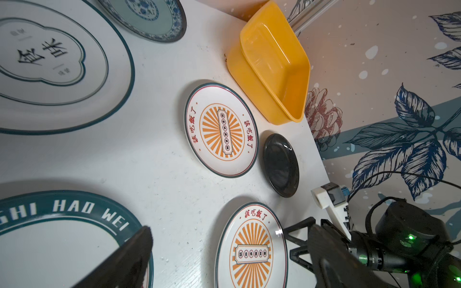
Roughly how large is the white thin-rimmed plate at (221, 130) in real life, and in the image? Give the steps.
True span ≈ 17.8 cm
Opposite edges: (199, 86), (243, 174)
Span in pixels = √((243 - 199)² + (174 - 86)²) = 98 px
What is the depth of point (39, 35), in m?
0.182
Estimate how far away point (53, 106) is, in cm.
17.4
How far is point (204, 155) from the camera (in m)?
0.280
